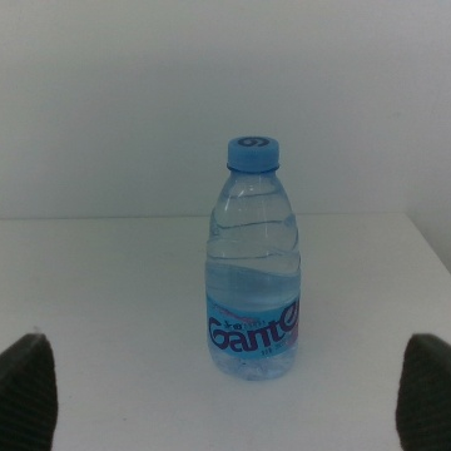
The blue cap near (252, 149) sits 23.4 cm from the gripper's fingertips.
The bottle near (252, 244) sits 23.8 cm from the gripper's fingertips.
